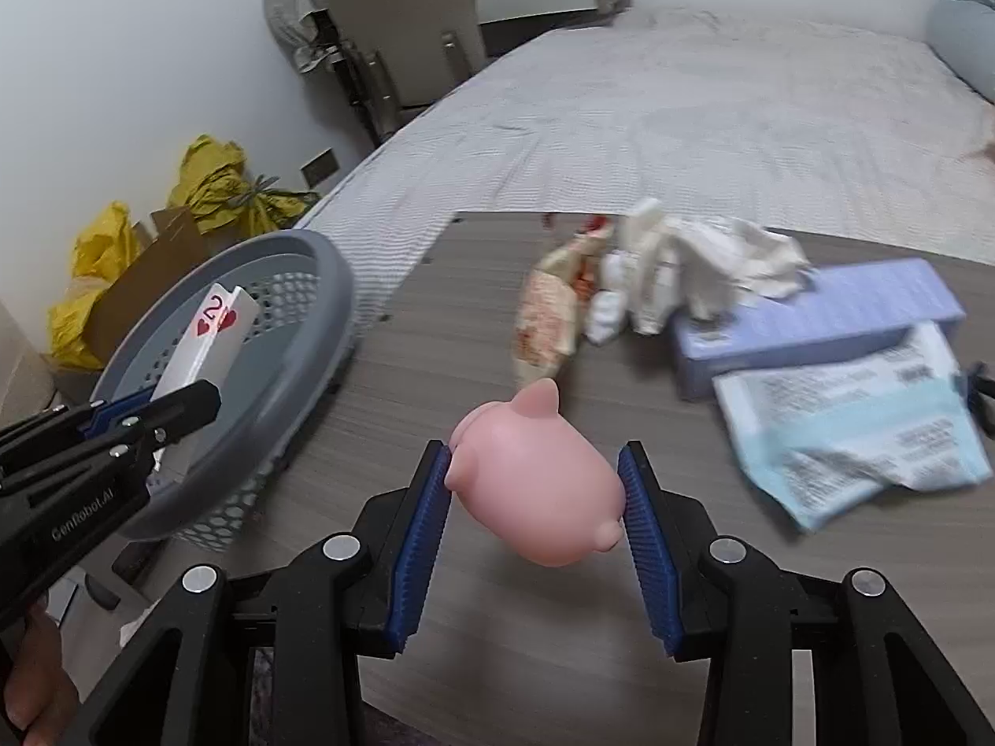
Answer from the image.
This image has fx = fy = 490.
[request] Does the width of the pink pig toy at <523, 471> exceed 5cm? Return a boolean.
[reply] false
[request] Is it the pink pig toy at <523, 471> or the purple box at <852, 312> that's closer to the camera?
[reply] The pink pig toy is the nearer one.
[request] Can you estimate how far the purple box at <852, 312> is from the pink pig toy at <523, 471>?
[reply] Somewhere around 17.0cm.
